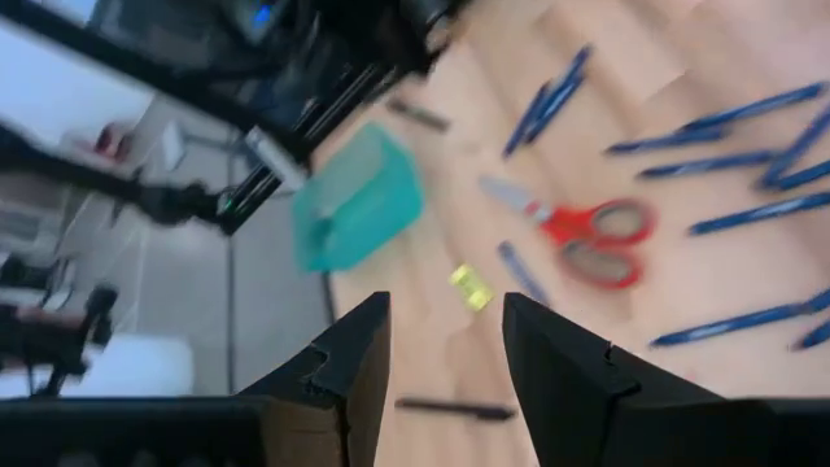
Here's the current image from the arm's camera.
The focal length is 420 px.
### Is the list [the yellow eraser, the scissors] already sorted by image x from smallest to largest, with x growing rightward?
yes

### If the scissors must end up exactly halfway across the photo, which way does it travel, left or right?
left

